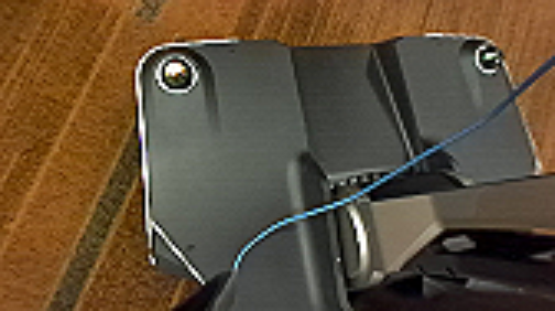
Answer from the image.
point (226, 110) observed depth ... 16.5 in
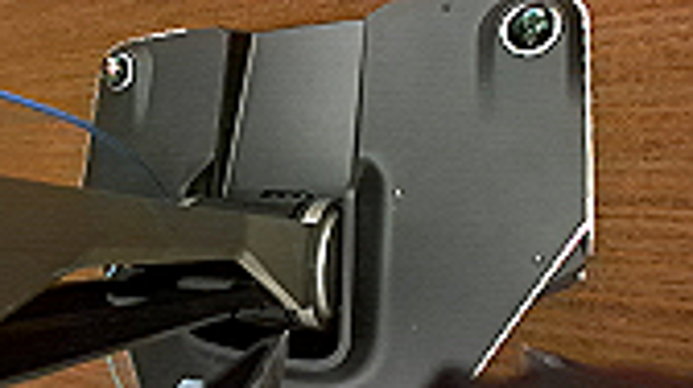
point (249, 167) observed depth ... 19.2 in
